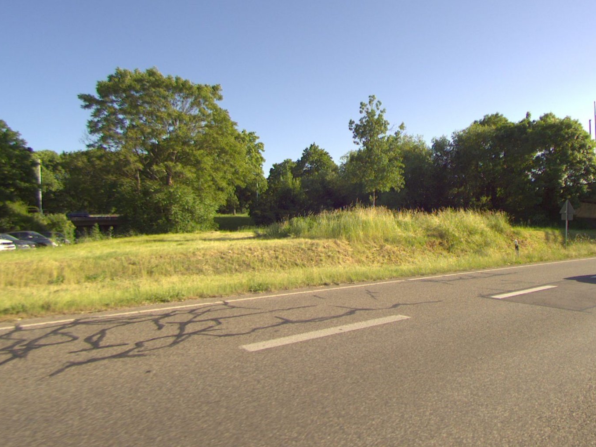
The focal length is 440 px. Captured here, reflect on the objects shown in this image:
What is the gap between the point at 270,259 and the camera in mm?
15690

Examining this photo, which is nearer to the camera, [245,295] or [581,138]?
[245,295]

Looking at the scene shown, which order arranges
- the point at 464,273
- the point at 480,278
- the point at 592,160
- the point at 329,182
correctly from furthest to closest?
the point at 329,182
the point at 592,160
the point at 464,273
the point at 480,278

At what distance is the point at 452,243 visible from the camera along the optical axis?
21.9 meters

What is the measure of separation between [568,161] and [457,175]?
13614 mm

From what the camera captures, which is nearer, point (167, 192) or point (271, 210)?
point (167, 192)

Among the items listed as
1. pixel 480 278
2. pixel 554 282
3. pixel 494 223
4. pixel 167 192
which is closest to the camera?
pixel 554 282

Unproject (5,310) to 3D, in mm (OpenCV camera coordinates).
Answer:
(-4825, 1389, 7574)

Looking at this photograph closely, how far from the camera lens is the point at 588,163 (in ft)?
136

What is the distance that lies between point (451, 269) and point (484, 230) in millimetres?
11753

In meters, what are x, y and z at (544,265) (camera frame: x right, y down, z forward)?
(9.32, 1.54, 15.90)

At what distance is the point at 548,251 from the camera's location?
1981cm

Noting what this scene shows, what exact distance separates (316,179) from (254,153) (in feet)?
38.1

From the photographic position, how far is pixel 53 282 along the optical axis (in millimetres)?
11342

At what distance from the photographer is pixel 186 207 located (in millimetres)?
39431

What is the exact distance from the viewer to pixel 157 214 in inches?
1468

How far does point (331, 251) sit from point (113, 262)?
7943mm

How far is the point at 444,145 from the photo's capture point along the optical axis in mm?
49072

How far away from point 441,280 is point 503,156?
41312mm

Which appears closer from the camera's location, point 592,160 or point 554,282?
point 554,282

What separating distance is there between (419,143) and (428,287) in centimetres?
4285

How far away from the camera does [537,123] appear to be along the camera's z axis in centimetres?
4517

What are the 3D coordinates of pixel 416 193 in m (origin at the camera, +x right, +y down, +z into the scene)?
(13.43, -3.21, 48.35)
